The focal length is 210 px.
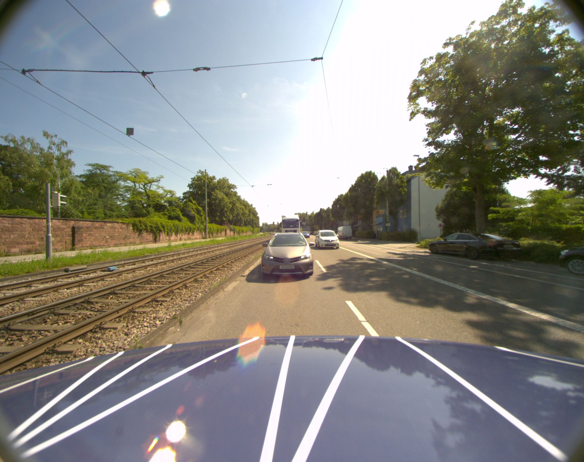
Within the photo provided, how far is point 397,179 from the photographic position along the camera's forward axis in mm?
30541

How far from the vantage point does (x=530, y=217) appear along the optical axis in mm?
14212

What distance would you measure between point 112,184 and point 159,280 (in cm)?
6809

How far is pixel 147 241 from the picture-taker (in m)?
20.2

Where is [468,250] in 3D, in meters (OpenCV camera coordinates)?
(9.64, 0.94, 11.29)

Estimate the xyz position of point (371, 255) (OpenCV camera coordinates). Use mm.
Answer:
(4960, 1405, 12975)

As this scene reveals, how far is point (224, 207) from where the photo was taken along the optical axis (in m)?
48.7

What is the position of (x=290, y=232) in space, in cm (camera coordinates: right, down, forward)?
(-36, -8, 2725)

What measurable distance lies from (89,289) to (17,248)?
9.58 meters

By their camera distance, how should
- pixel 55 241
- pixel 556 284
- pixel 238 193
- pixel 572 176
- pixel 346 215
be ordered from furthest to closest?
pixel 238 193 > pixel 346 215 > pixel 572 176 > pixel 55 241 > pixel 556 284

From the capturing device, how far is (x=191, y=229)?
29.0m

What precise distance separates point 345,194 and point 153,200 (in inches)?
1760

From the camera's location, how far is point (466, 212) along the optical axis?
18802mm

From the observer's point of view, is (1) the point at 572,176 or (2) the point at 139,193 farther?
(2) the point at 139,193

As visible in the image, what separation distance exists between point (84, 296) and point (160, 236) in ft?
62.0

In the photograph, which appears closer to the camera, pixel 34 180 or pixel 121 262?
pixel 121 262

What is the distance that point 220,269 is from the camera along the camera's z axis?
8.99 metres

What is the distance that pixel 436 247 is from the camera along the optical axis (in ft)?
45.8

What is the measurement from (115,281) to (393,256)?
13483 mm

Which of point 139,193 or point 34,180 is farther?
point 139,193

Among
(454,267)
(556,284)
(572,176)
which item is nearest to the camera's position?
(556,284)

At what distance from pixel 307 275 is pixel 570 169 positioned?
1340 inches

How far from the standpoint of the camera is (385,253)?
576 inches
